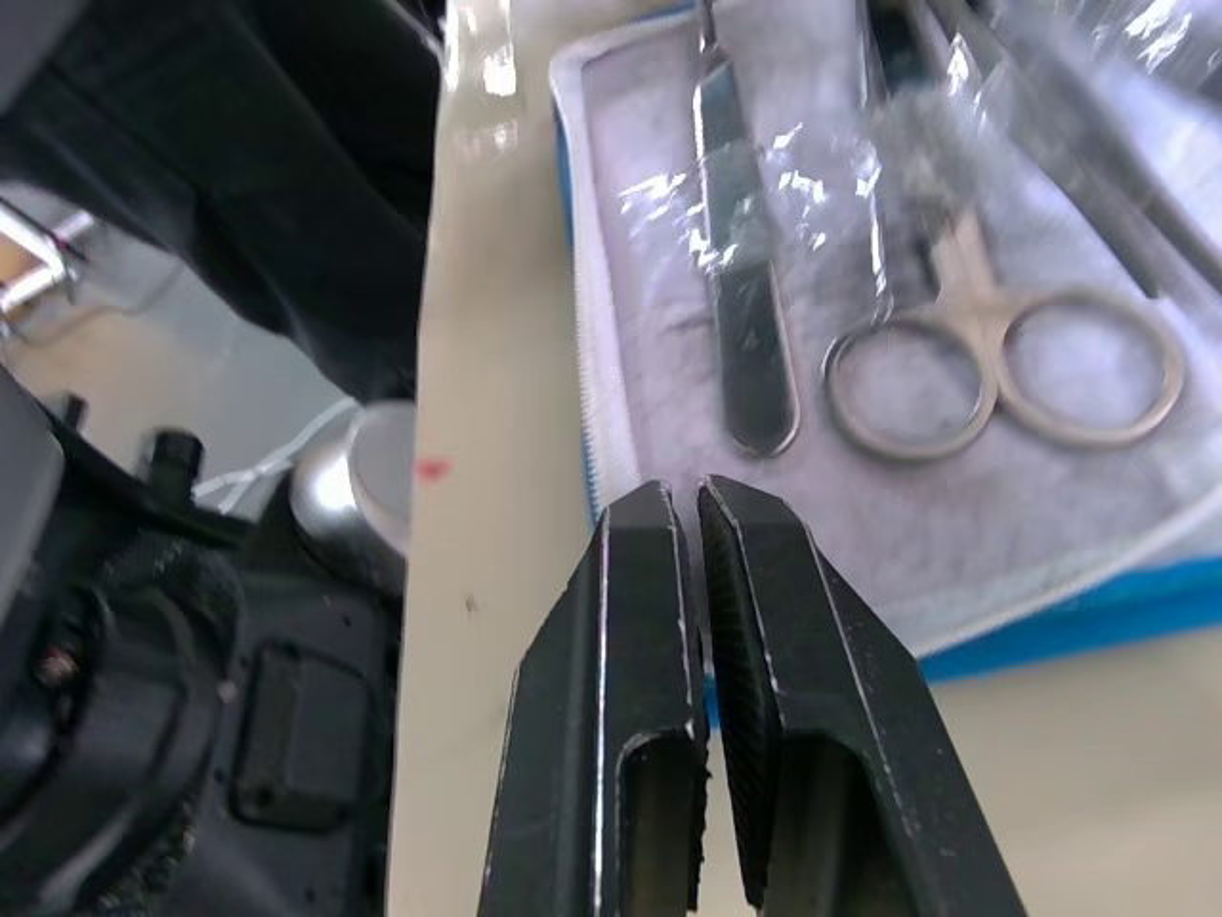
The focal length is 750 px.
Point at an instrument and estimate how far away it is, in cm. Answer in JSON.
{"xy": [974, 314], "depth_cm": 10.9}
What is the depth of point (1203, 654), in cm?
8.3
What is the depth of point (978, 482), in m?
0.098
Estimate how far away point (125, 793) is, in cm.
21.2
